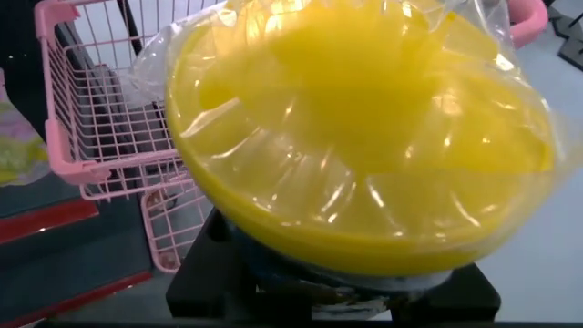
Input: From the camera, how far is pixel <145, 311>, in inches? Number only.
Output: 34.9
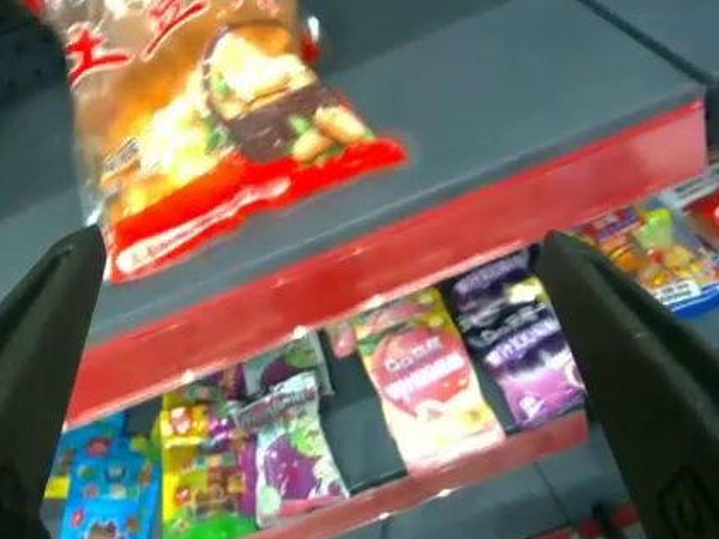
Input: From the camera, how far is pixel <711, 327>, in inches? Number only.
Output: 26.5
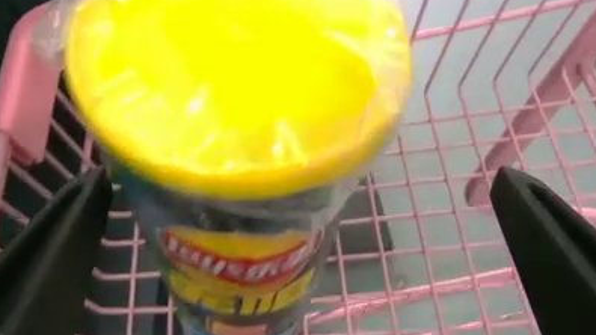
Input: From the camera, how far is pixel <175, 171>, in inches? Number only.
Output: 3.5
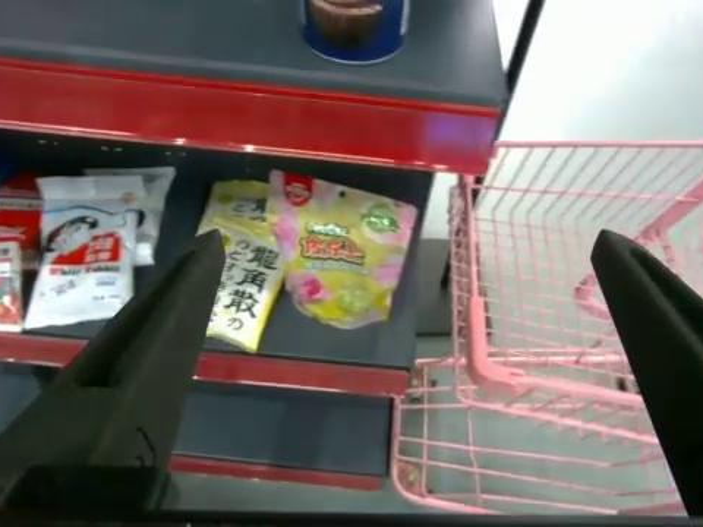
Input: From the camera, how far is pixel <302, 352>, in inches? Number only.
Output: 25.3
